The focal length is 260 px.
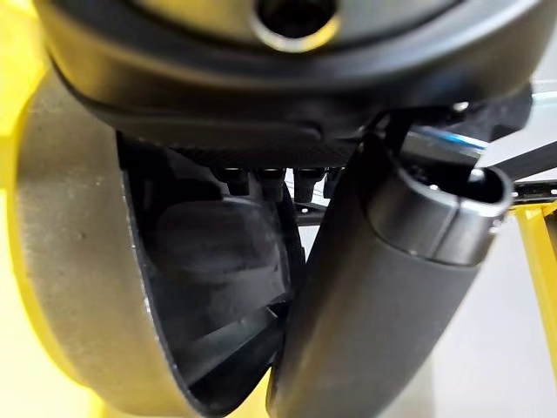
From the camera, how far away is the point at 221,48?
43 millimetres

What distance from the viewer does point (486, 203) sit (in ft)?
0.165

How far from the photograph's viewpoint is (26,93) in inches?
3.27

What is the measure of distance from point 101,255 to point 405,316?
78 mm

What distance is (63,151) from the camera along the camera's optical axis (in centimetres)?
7.0

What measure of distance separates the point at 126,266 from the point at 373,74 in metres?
0.073

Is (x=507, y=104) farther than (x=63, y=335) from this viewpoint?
No

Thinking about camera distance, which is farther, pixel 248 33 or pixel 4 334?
pixel 4 334

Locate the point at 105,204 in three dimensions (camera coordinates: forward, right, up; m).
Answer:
(0.069, -0.048, 0.004)

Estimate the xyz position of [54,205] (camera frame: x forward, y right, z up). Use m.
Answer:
(0.072, -0.064, 0.004)

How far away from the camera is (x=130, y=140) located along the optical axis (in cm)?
7.9

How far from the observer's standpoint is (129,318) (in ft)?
0.241

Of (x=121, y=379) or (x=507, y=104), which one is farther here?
(x=121, y=379)

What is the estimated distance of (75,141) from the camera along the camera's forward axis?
0.228ft

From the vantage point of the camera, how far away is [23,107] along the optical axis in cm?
7.8

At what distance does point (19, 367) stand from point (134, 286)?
5.0 centimetres

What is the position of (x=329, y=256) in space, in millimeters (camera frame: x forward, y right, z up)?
(64, 9, -9)

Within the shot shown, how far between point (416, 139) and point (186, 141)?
0.050m

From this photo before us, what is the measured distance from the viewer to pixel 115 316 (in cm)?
7.4

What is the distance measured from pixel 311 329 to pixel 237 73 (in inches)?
2.41

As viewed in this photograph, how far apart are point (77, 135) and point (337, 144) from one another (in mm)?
68
